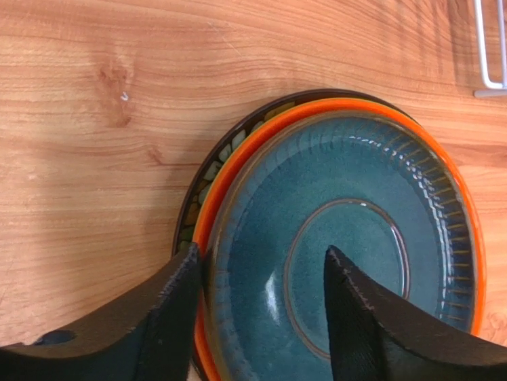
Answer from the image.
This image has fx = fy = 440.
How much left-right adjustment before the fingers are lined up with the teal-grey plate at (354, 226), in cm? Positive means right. 4
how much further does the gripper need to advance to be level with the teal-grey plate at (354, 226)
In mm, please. 33
